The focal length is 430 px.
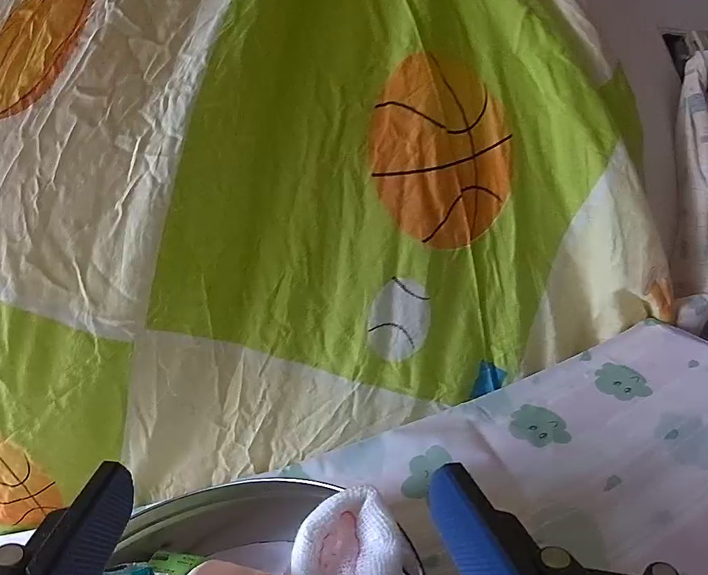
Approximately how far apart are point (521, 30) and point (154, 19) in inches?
12.06

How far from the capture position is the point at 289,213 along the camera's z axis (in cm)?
34.1

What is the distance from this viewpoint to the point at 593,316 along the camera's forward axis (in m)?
0.39

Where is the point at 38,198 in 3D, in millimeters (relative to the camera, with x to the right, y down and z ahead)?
(-253, -84, 278)

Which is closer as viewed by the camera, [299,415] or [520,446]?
[520,446]

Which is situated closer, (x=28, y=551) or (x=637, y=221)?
(x=28, y=551)

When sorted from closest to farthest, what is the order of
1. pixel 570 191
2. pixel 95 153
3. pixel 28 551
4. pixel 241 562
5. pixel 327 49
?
1. pixel 28 551
2. pixel 241 562
3. pixel 95 153
4. pixel 327 49
5. pixel 570 191

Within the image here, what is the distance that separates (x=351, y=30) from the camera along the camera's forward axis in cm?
31.5

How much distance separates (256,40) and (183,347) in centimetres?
26.5

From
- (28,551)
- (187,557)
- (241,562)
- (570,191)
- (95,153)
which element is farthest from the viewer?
(570,191)

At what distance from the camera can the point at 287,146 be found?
0.33 meters

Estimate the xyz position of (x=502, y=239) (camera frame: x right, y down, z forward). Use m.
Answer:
(0.130, -0.044, 0.358)

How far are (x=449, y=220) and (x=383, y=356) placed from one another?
129 millimetres

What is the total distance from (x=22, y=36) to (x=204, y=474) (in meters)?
0.47

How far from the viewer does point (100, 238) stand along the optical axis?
0.974ft

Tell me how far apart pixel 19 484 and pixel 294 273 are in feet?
1.24

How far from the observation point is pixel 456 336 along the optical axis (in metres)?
0.37

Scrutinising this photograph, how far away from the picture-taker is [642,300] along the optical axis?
1.207 feet

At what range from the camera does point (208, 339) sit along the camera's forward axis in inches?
13.69

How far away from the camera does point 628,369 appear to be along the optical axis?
0.33 meters

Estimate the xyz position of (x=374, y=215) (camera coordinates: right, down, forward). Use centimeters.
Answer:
(1.8, -5.9, 34.6)

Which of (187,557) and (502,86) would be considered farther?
(502,86)

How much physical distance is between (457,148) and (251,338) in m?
0.24
